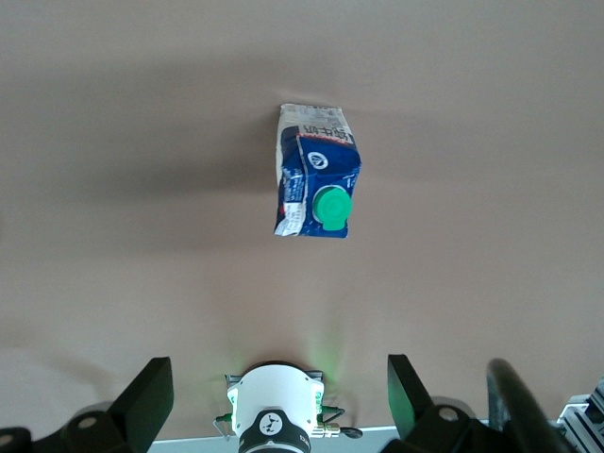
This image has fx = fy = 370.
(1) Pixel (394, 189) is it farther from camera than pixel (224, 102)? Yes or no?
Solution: yes
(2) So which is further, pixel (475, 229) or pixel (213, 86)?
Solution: pixel (475, 229)
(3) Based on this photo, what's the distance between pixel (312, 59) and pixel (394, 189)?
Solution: 20.7 centimeters
